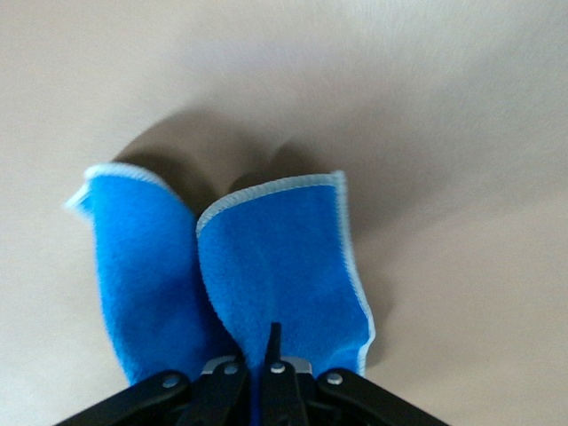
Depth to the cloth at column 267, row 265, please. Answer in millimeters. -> That's 162 millimeters.
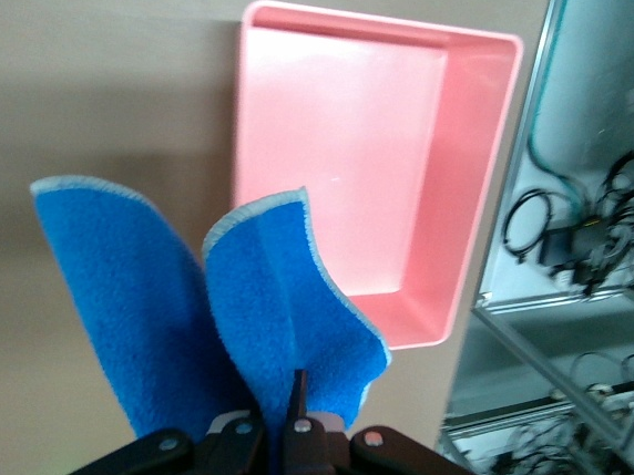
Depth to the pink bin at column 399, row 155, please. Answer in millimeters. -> That's 490 millimeters.
